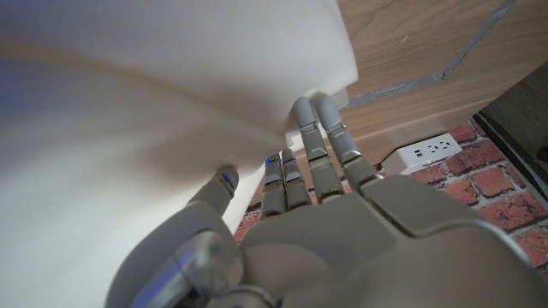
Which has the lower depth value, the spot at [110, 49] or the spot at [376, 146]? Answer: The spot at [110, 49]
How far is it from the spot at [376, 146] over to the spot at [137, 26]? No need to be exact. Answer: 36 centimetres
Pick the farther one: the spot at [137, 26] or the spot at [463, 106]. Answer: The spot at [463, 106]
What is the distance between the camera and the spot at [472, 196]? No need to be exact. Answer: 47 centimetres
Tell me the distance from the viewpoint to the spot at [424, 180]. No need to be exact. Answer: 49 centimetres
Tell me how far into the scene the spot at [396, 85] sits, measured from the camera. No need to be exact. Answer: 21 centimetres
